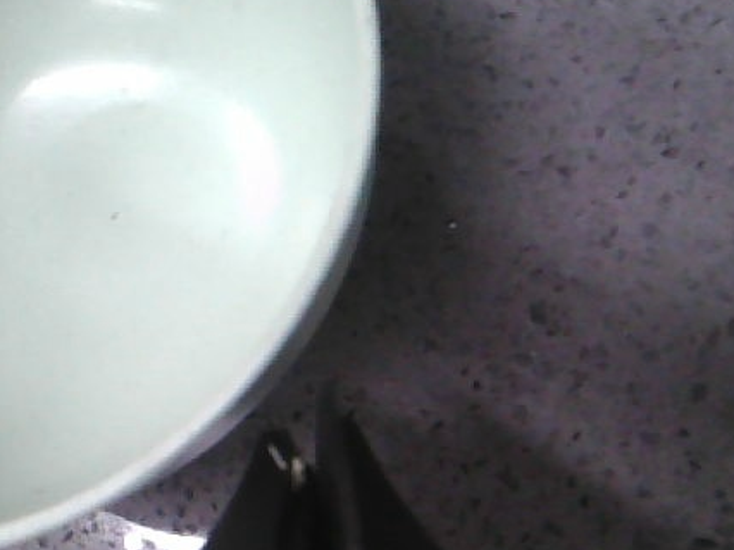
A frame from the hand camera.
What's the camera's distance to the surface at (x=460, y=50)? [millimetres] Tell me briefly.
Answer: Looking through the camera, the surface at (x=460, y=50) is about 169 millimetres away.
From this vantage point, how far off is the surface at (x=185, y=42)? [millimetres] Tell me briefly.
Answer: The camera sees the surface at (x=185, y=42) at a depth of 174 millimetres.
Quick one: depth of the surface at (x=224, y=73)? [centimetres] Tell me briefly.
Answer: The camera is separated from the surface at (x=224, y=73) by 17.1 centimetres.
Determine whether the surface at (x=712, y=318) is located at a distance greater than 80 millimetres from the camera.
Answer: yes
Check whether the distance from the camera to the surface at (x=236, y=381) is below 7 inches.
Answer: yes
